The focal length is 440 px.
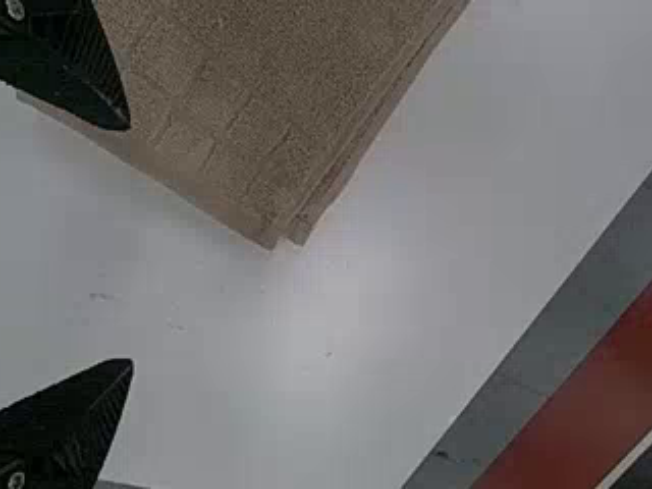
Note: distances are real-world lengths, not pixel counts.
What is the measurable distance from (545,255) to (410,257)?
12.0cm

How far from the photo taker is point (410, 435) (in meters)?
0.392

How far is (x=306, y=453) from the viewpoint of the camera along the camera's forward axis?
361mm

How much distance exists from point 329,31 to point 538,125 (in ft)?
0.545

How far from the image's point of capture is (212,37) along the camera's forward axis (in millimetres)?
210

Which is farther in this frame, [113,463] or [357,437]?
[357,437]

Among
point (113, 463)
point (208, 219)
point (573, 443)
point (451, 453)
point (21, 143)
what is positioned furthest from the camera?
point (573, 443)

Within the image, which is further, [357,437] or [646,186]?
[646,186]

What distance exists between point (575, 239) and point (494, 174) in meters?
0.106

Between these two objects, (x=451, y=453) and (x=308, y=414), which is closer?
(x=308, y=414)

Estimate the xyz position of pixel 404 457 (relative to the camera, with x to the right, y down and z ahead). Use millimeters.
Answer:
(70, 193, 402)

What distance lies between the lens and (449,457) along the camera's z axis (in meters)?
1.797

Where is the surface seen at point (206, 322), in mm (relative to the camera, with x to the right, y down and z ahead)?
(-78, 51, 285)

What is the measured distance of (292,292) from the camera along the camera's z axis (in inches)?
11.66

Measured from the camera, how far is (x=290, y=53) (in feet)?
0.731

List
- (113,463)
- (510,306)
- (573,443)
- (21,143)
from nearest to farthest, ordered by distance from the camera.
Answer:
(21,143)
(113,463)
(510,306)
(573,443)

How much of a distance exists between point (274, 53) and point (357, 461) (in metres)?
0.332

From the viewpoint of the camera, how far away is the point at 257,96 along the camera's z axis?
0.740 ft

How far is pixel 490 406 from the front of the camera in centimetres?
174.1

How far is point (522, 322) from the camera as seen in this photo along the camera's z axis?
0.380 meters

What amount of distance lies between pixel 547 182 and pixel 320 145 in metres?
0.184

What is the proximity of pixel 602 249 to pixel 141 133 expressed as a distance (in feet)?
5.654

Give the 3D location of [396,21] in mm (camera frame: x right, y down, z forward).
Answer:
(36, -116, 230)
